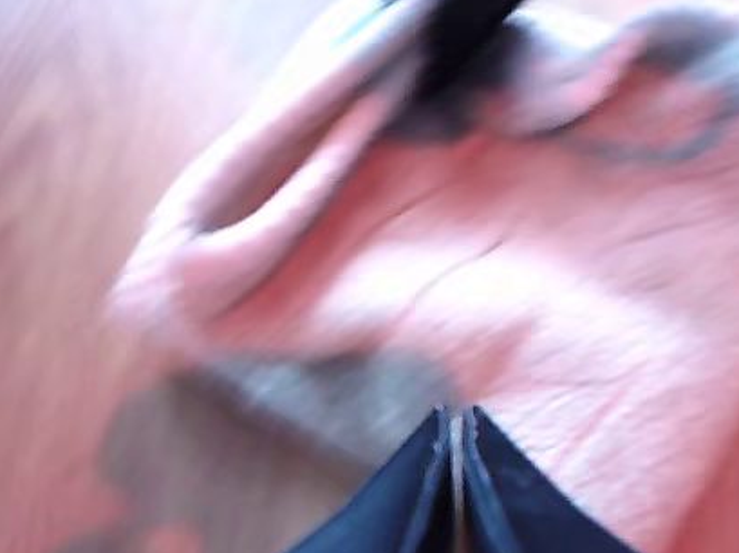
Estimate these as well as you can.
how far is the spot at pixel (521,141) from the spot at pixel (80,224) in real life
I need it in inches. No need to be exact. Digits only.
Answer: 5
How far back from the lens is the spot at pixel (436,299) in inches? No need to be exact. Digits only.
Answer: 8
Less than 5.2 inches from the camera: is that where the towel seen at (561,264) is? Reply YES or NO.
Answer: NO
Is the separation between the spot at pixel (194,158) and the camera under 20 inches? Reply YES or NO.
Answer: YES
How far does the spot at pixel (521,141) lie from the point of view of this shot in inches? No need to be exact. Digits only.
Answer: 9
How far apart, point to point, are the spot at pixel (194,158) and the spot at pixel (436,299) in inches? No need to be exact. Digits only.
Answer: 4
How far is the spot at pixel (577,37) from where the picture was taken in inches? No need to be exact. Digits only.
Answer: 9
